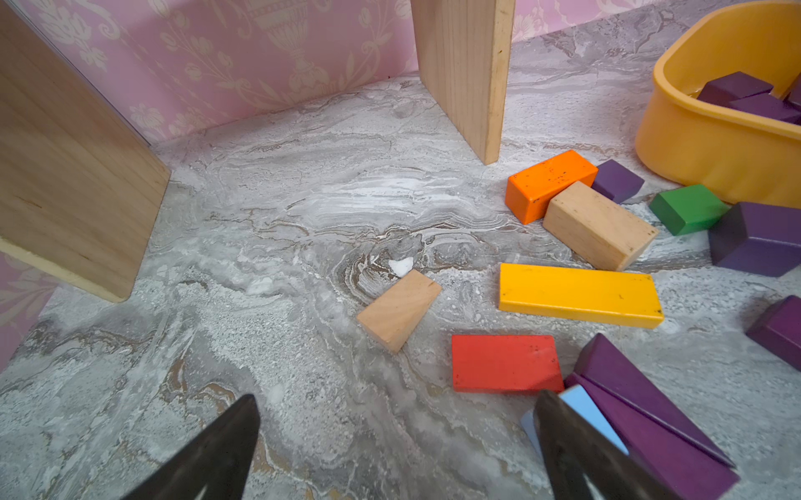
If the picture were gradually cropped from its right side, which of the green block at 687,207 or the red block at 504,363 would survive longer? The red block.
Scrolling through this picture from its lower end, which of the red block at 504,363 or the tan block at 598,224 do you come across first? The red block.
